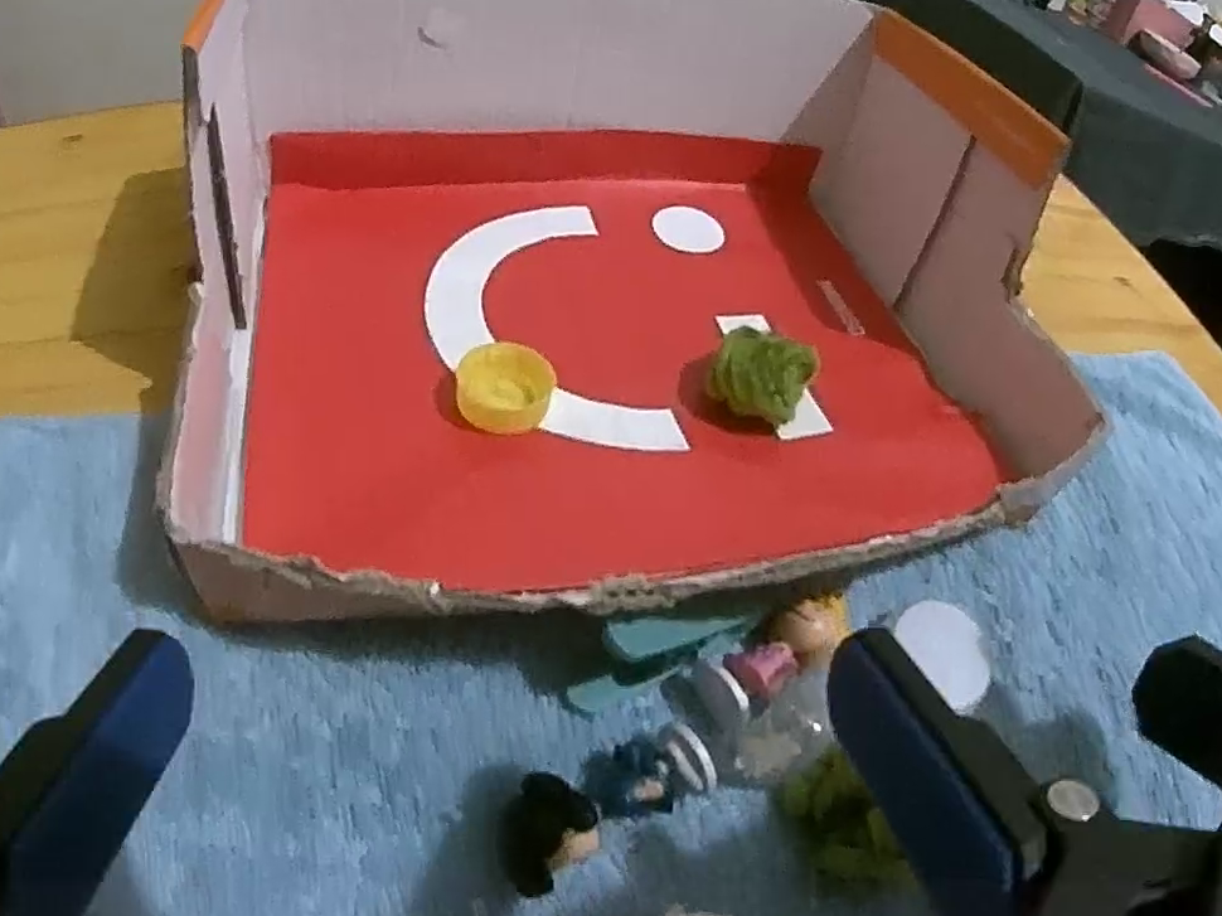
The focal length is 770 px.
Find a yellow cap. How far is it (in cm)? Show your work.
Pixel: (503, 379)
Endpoints: (456, 388), (554, 388)
Size in pixels = 554 − 456 = 98 px
Real size ≈ 3.1 cm
Depth = focal length × real size / size in pixels = 770 × 3.1 / 98 = 24.4 cm
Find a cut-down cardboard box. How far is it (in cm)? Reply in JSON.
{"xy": [440, 153], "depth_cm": 31.4}
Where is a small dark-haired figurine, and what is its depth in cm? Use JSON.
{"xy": [552, 823], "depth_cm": 14.9}
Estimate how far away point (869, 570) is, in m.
0.215
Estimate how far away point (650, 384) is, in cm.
25.9
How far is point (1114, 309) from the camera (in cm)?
35.9
